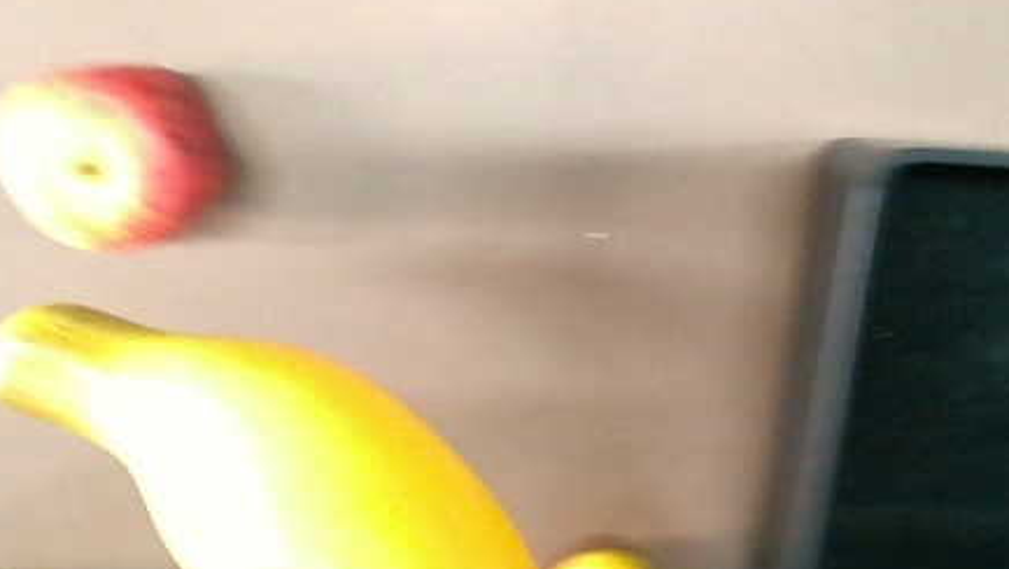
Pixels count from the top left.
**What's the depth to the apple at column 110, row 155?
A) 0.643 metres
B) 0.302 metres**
B

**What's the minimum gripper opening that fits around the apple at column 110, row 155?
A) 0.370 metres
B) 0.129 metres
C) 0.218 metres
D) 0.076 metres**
D

